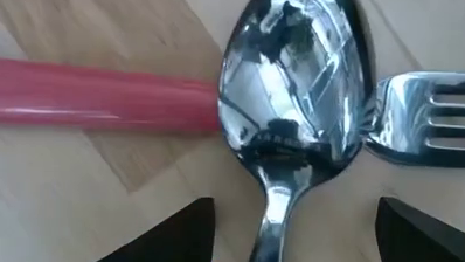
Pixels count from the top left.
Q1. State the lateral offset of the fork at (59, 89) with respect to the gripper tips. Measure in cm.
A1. Left: 6.2 cm.

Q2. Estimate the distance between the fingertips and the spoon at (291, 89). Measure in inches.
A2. 1.6 in.

